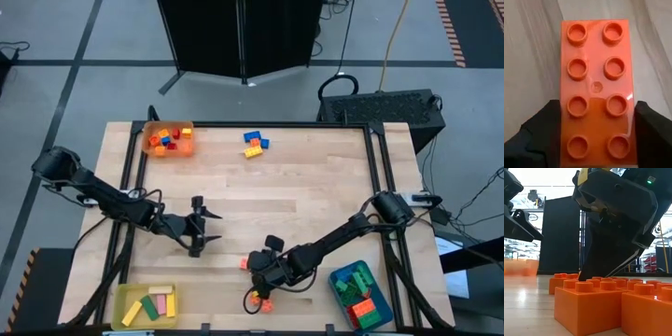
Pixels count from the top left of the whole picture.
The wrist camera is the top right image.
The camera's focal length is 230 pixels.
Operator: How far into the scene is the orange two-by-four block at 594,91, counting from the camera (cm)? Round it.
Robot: The orange two-by-four block at 594,91 sits about 10 cm away.
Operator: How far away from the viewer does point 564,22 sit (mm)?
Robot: I'd say 102 mm.
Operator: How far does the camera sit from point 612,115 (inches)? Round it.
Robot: 4 in, roughly.
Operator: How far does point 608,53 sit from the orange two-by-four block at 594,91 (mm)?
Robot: About 18 mm apart.
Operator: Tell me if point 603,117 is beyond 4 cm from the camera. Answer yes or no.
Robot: yes
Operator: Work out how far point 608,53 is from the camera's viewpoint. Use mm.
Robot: The depth is 100 mm.
